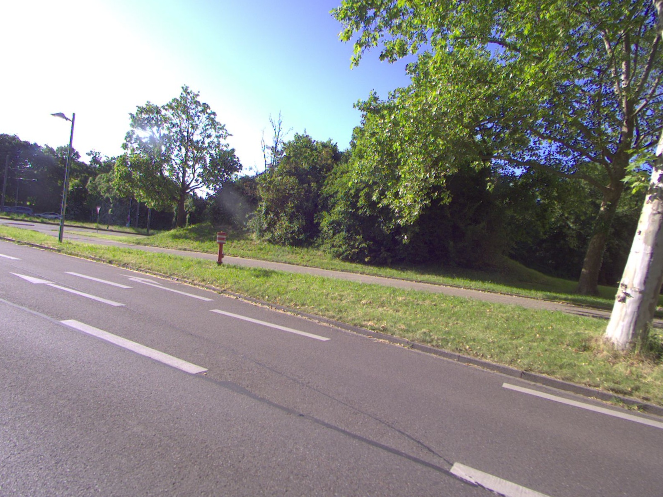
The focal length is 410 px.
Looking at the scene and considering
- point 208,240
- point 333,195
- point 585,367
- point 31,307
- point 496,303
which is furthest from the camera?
point 208,240

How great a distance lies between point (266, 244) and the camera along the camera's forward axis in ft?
79.5

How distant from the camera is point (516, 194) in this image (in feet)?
69.7

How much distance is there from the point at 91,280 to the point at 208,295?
3.28m

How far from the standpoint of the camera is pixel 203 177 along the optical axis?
3246 cm

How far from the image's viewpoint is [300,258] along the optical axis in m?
21.2

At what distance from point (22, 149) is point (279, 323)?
87739mm

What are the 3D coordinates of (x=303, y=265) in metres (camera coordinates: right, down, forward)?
(-1.32, 0.79, 19.64)

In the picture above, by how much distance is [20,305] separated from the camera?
697 centimetres

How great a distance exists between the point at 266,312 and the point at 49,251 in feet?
46.8

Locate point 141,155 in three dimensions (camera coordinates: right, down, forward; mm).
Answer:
(-16633, -7768, 35900)

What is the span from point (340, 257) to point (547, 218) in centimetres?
1298

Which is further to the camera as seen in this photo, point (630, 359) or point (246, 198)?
point (246, 198)

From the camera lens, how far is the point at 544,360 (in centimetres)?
673

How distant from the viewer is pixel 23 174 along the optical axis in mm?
71741

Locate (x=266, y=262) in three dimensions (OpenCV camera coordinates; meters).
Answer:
(-3.31, 0.68, 20.79)

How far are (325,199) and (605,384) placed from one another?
723 inches

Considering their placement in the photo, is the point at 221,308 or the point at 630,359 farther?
the point at 221,308

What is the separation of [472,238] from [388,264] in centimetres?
404

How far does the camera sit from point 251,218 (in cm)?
2793

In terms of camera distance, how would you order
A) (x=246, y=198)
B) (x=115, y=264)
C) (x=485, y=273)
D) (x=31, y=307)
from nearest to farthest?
(x=31, y=307) < (x=115, y=264) < (x=485, y=273) < (x=246, y=198)

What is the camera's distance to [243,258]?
21.7 metres

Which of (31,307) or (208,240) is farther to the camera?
(208,240)
